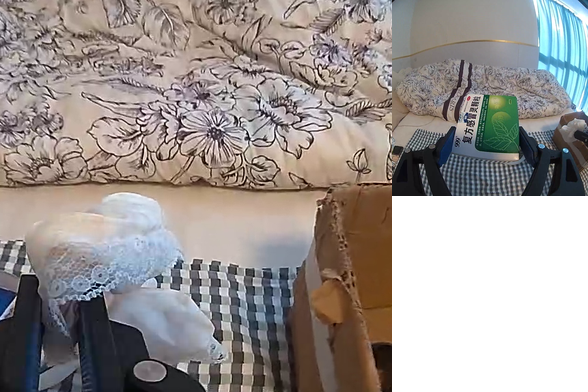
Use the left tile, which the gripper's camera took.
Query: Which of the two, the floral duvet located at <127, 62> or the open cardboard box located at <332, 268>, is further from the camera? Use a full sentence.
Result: Of the two, the floral duvet located at <127, 62> and the open cardboard box located at <332, 268>, the farther is the floral duvet.
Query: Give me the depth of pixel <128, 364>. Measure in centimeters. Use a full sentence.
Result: Pixel <128, 364> sits 8.3cm from the camera.
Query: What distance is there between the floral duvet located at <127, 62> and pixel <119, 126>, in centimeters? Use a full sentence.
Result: The real-world distance between the floral duvet located at <127, 62> and pixel <119, 126> is approximately 18.2cm.
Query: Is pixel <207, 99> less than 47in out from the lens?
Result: Yes.
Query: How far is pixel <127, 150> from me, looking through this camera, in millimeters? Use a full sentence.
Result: From where the picture was taken, pixel <127, 150> is about 487mm away.
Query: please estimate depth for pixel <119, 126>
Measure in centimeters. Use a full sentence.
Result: From where the picture was taken, pixel <119, 126> is about 49.6cm away.
